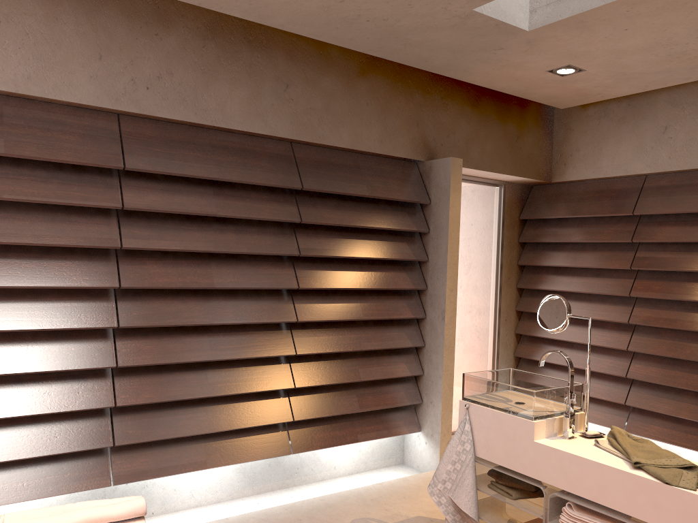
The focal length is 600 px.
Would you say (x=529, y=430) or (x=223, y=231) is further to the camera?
(x=223, y=231)

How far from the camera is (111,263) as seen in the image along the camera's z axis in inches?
114

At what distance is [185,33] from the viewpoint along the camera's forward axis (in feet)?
10.2

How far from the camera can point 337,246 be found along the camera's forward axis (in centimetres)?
362

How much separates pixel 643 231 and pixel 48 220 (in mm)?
3681

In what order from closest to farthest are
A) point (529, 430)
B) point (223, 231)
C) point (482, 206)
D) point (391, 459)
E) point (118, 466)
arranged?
1. point (529, 430)
2. point (118, 466)
3. point (223, 231)
4. point (391, 459)
5. point (482, 206)

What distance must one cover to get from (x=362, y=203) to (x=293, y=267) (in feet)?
2.07

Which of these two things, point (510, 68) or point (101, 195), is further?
point (510, 68)

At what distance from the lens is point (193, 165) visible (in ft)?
10.2

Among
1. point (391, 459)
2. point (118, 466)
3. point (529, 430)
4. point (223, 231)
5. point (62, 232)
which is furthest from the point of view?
point (391, 459)

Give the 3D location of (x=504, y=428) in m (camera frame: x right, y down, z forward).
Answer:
(0.67, 0.71, 2.59)

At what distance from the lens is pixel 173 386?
307 centimetres

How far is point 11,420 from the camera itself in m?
2.70

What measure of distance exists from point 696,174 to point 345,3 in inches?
106

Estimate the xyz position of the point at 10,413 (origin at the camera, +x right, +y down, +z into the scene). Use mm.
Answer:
(-1473, 660, 2630)

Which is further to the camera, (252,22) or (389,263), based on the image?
(389,263)

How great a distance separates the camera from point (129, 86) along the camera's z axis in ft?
9.68

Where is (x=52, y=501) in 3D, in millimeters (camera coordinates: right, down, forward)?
(-1418, 1150, 2894)

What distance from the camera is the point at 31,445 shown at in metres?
2.70

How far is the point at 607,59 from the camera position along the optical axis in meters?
3.40

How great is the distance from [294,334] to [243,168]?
987mm

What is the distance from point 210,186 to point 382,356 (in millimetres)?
1546

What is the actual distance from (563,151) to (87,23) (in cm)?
350
